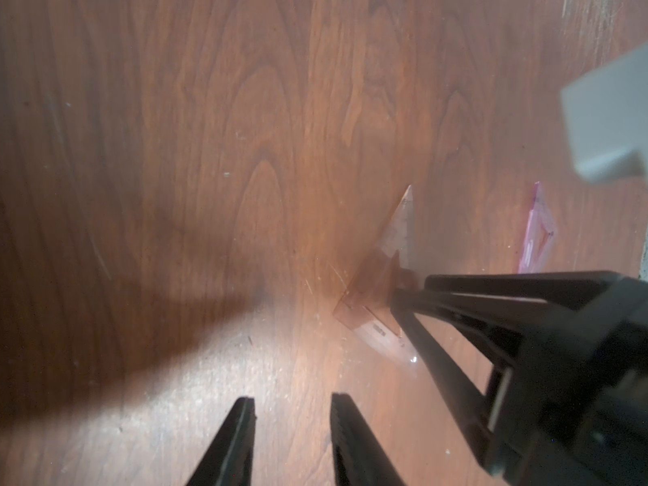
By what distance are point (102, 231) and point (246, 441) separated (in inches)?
3.23

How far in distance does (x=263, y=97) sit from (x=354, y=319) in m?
0.118

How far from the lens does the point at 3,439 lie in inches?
3.07

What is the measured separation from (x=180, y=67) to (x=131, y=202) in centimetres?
5.2

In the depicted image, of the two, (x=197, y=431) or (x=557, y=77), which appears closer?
(x=197, y=431)

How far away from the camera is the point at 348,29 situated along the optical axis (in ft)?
0.458

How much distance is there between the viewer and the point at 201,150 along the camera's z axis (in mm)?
106

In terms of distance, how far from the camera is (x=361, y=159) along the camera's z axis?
0.151 m

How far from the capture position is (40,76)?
0.077 m

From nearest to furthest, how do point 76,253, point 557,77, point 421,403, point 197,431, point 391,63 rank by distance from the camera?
point 76,253 → point 197,431 → point 391,63 → point 421,403 → point 557,77

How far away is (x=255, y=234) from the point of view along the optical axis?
0.122m

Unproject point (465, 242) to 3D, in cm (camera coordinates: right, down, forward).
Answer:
(10.2, 0.0, 21.0)

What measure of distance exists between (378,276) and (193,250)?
0.104 m

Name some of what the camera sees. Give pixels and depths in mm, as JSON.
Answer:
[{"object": "pink triangular ruler", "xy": [539, 235], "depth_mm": 267}]

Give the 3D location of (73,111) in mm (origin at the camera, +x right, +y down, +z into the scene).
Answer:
(-83, -41, 82)

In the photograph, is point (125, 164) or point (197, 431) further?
point (197, 431)

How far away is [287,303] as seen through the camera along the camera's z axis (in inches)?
5.26

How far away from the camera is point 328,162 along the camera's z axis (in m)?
0.140
